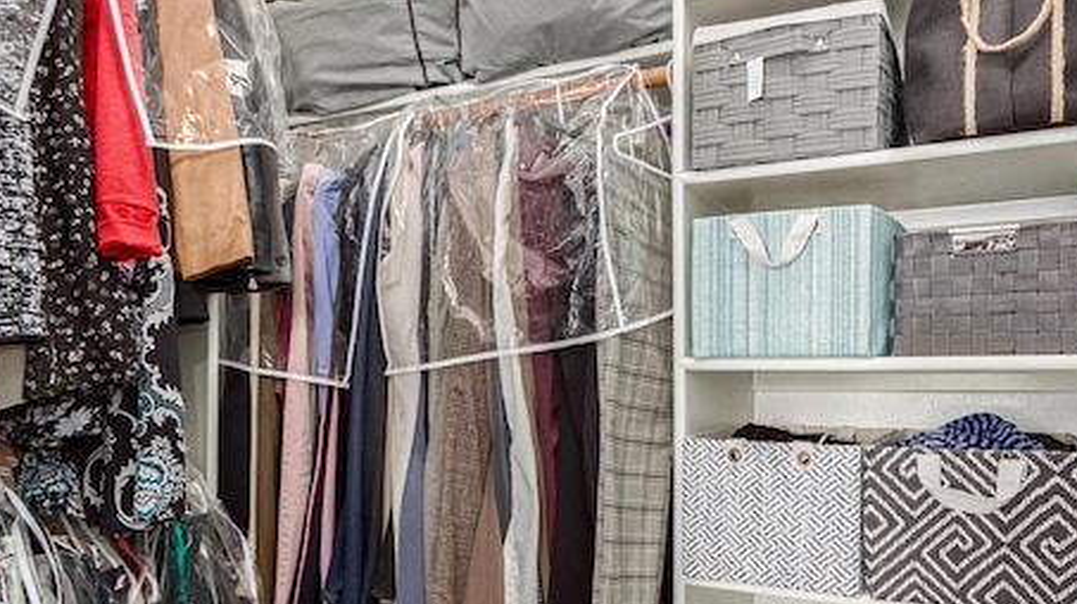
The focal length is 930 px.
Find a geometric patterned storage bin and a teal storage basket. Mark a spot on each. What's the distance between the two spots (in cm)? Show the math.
Geometric patterned storage bin: at (978, 526), depth ≈ 141.1 cm
Teal storage basket: at (792, 284), depth ≈ 155.1 cm
Gap across the image ≈ 46.5 cm
Depth gap = 155.1 - 141.1 = 14.0 cm
Straight-line distance = √(gap across the image² + depth gap²) = √(46.5² + 14.0²) = 48.6 cm
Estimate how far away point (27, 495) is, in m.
1.505
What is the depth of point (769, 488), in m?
1.562
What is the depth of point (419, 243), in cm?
168.5
